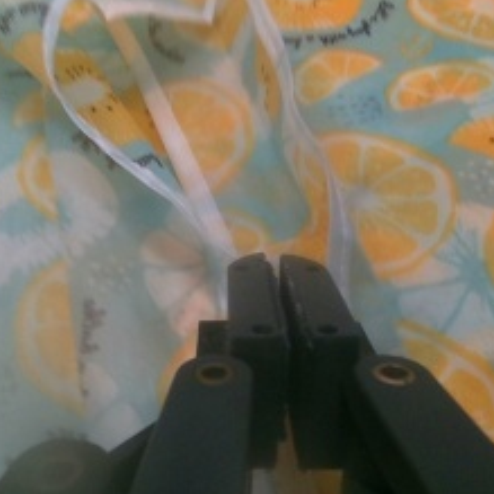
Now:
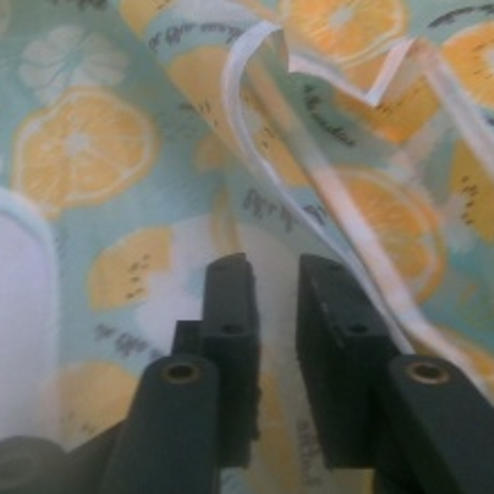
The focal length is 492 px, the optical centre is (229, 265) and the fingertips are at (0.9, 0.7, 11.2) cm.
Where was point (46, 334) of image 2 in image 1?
out of view
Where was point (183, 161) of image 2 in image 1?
[3, 121]
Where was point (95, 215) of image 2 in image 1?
out of view
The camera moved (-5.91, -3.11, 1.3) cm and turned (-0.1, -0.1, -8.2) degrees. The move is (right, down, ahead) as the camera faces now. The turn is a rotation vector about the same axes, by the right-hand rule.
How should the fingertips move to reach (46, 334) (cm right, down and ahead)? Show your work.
In image 1: out of view, so can't triangulate
Depth ≈ 14.0 cm
Right of the camera = (x − centre x) × depth / focal length = (46 − 229) × 14.0 / 492 = -5.2 cm
Down from the camera = (y − centre y) × depth / focal length = (334 − 265) × 14.0 / 492 = 2.0 cm
From the fingertips = (right, down, depth) − fingertips = (-5.2, 2.0, 14.0) − (0.9, 0.7, 11.2) = (-6.1, 1.3, 2.8) cm
Between the fingers? no
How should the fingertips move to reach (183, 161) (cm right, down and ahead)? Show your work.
In image 1: (3, 121)
Lens distortion: small
Without the rotation = (3, 121) rotated by (0.1, 0.1, 8.2) degrees = (27, 89)
Shift in x = 27 − 183 = -156 px
Pixels from centre = 27 − 229 = -202 px
Depth = (focal length × move right − pixels from centre × move ahead) / shift = (492 × (-5.91) − (-202) × 1.3) / (-156) = (-2907.72 − (-262.6)) / (-156) = -2645.12 / (-156) = 17.0 cm
Right of the camera = (x − centre x) × depth / focal length = (183 − 229) × 17.0 / 492 = -1.6 cm
Down from the camera = (y − centre y) × depth / focal length = (161 − 265) × 17.0 / 492 = -3.6 cm
From the fingertips = (right, down, depth) − fingertips = (-1.6, -3.6, 17.0) − (0.9, 0.7, 11.2) = (-2.5, -4.3, 5.8) cm
Between the fingers? no
